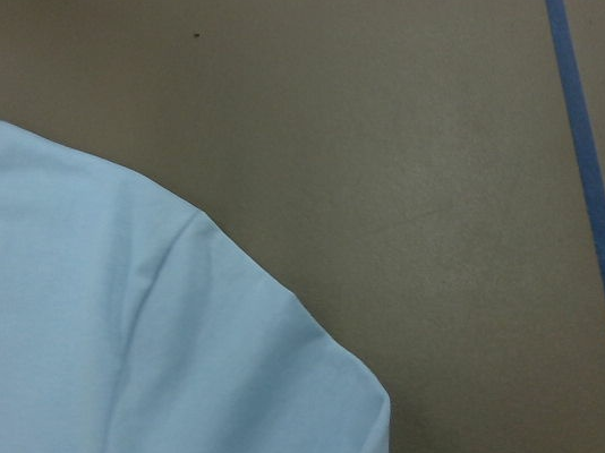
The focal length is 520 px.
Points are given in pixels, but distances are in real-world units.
From point (469, 357) to point (260, 290) it is 0.099m.
The depth of point (458, 411) is 0.220m.
Point (458, 411) lies at a distance from point (172, 314) of about 0.135m.
The camera sees point (56, 398) at a depth of 0.232m.
From point (220, 403) to point (56, 398) it is 0.075m.
In this image, the depth of point (220, 403) is roughly 0.227m.
The distance between the lens and point (47, 356) is 0.241m.
